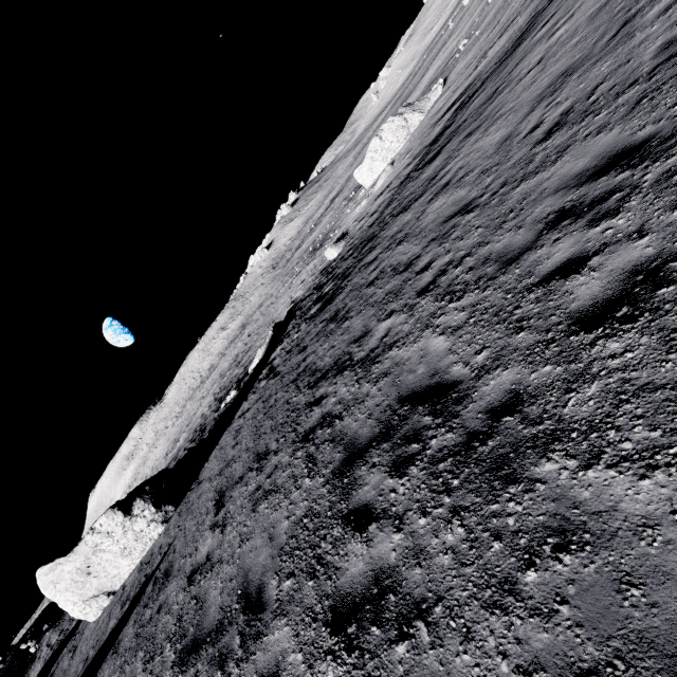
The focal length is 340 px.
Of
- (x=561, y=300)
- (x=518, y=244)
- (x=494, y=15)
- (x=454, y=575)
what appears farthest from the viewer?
(x=494, y=15)

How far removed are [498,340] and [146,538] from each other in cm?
1484

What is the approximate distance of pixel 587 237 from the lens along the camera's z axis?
169 inches

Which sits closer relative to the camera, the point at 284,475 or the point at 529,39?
the point at 284,475

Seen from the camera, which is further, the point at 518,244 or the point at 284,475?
the point at 284,475

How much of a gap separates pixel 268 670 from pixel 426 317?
5608 millimetres

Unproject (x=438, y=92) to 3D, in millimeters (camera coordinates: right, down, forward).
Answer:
(7904, -19447, 26766)

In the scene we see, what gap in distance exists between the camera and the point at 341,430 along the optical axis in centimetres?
647

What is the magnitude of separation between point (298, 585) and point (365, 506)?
1.39 m

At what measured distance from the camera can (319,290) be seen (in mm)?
19766

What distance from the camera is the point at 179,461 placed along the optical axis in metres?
16.0

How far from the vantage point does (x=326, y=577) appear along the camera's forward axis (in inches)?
166

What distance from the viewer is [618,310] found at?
332 centimetres

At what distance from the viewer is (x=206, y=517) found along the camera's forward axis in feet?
31.4

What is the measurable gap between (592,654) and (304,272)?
33.7m

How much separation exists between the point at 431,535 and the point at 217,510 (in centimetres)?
770

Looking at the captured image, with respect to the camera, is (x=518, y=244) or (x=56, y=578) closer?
(x=518, y=244)

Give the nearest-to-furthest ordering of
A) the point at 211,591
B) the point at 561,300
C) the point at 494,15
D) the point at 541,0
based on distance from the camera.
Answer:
the point at 561,300, the point at 211,591, the point at 541,0, the point at 494,15

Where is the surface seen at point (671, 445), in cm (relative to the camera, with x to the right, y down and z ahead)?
(230, 74, 234)

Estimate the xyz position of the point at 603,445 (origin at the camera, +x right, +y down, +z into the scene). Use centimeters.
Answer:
(210, 85, 269)

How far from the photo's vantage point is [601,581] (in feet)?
7.18

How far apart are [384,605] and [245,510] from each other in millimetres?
5143

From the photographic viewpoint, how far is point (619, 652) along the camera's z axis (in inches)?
76.1
